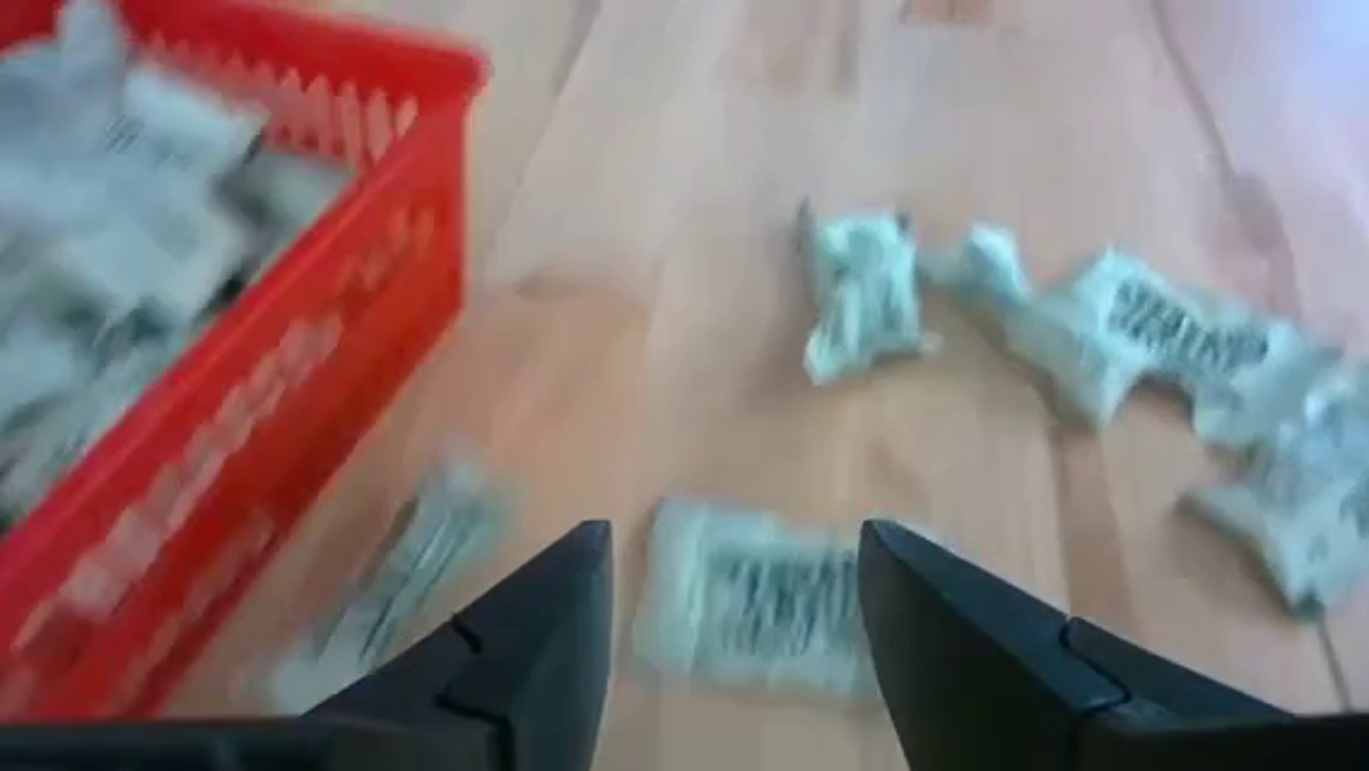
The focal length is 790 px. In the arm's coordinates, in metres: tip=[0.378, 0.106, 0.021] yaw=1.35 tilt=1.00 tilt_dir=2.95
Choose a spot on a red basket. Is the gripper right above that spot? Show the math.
Red basket: pixel (66, 634)
Where the gripper would land: (750, 644)
Offset right in the image: about -0.088 m
Offset up in the image: about -0.011 m
Image right, in the arm's axes = (cos(yaw), sin(yaw)) = (cos(1.35), sin(1.35)) = (0.219, 0.976)
Image up, in the arm's axes = (-sin(yaw), cos(yaw)) = (-0.976, 0.219)
Move = offset right * image right + offset up * image up = -0.088 * (0.219, 0.976) + (-0.011) * (-0.976, 0.219) = (-0.009, -0.088) m
Goal = tip + move = (0.378, 0.106) + (-0.009, -0.088) = (0.369, 0.018) m
Distance to move = sqrt((-0.009)^2 + (-0.088)^2) = 0.088 m
Lined up (within 0.02 m)? 0.088 >= 0.02, so no
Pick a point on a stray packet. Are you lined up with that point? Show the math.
Stray packet: pixel (859, 249)
Where the gripper would land: (750, 644)
Offset right in the image: about 0.030 m
Offset up in the image: about 0.095 m
Image right, in the arm's axes = (cos(yaw), sin(yaw)) = (cos(1.35), sin(1.35)) = (0.219, 0.976)
Image up, in the arm's axes = (-sin(yaw), cos(yaw)) = (-0.976, 0.219)
Move = offset right * image right + offset up * image up = 0.030 * (0.219, 0.976) + 0.095 * (-0.976, 0.219) = (-0.086, 0.050) m
Goal = tip + move = (0.378, 0.106) + (-0.086, 0.050) = (0.292, 0.156) m
Distance to move = sqrt((-0.086)^2 + 0.050^2) = 0.099 m
Lined up (within 0.02 m)? 0.099 >= 0.02, so no
